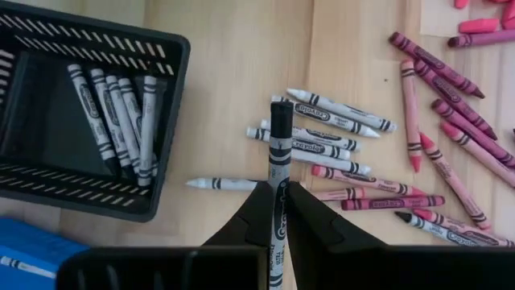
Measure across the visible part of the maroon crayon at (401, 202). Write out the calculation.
True size ≈ 8.4 cm
Edges: (341, 205), (444, 200)
Size in pixels = √((444 − 341)² + (205 − 200)²) = 103 px
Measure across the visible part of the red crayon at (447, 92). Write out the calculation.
True size ≈ 9.0 cm
Edges: (415, 62), (496, 138)
Size in pixels = √((496 − 415)² + (138 − 62)²) = 111 px
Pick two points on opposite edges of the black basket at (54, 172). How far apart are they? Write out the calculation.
True size ≈ 11.0 cm
Edges: (61, 206), (96, 20)
Size in pixels = √((96 − 61)² + (206 − 20)²) = 189 px
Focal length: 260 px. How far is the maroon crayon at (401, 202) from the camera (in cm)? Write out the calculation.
Depth = focal length × true size ÷ size in pixels = 260 × 8.4 ÷ 103 = 21.2 cm
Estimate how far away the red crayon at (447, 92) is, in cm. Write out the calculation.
Depth = focal length × true size ÷ size in pixels = 260 × 9.0 ÷ 111 = 21.1 cm
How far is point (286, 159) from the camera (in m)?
0.10
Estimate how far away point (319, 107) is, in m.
0.21
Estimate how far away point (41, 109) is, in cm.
19.9
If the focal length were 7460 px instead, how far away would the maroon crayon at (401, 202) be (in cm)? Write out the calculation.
Depth = focal length × true size ÷ size in pixels = 7460 × 8.4 ÷ 103 = 608.4 cm
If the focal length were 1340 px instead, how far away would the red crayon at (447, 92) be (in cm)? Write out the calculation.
Depth = focal length × true size ÷ size in pixels = 1340 × 9.0 ÷ 111 = 108.6 cm
